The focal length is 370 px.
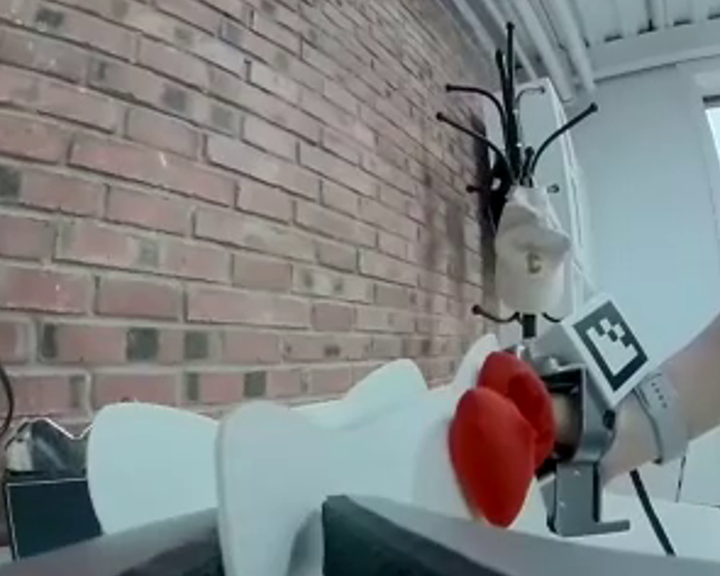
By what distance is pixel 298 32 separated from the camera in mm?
686

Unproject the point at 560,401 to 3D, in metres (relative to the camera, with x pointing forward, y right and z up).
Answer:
(0.230, 0.135, -0.073)

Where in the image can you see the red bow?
(499,430)

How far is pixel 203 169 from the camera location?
49.8 cm

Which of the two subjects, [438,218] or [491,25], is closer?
[438,218]

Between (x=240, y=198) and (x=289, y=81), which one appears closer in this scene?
(x=240, y=198)

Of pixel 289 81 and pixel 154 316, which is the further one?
pixel 289 81

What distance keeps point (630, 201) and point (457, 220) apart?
156.4cm

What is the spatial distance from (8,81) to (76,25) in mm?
130

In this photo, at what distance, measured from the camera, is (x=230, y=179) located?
0.534m

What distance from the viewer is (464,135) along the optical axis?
1345mm

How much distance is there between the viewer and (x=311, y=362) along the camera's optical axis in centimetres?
64.0

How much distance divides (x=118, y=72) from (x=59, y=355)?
15.04 inches

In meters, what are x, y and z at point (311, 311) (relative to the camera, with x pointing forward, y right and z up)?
(0.649, -0.086, -0.041)

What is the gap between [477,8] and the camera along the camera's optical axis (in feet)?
5.248

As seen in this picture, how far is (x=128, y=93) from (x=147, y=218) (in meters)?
0.179

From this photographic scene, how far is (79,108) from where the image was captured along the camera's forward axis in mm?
357

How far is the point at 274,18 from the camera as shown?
637 millimetres
